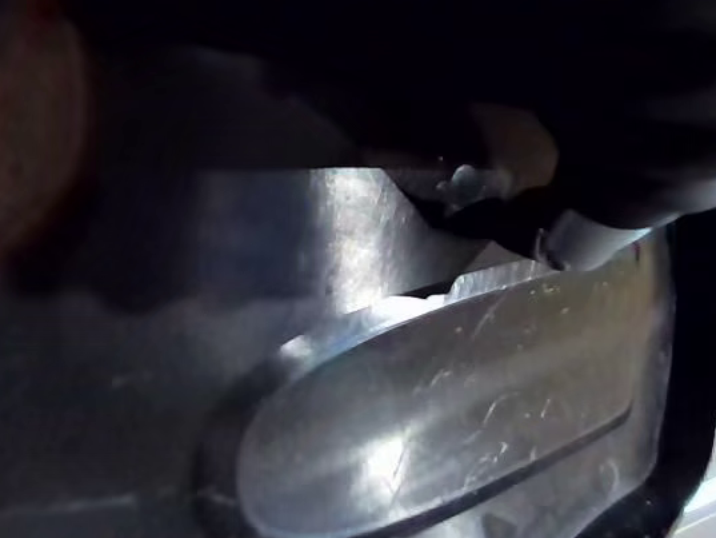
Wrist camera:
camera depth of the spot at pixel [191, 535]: 8.5 cm.
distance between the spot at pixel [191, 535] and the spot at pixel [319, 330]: 4.8 cm.
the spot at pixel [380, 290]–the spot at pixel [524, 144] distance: 6.2 cm.
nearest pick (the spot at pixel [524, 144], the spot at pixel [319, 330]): The spot at pixel [319, 330].
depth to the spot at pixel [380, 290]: 10.5 cm.
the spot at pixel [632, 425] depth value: 17.8 cm.
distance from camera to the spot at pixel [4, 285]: 6.7 cm.
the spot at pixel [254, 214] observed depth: 8.7 cm.
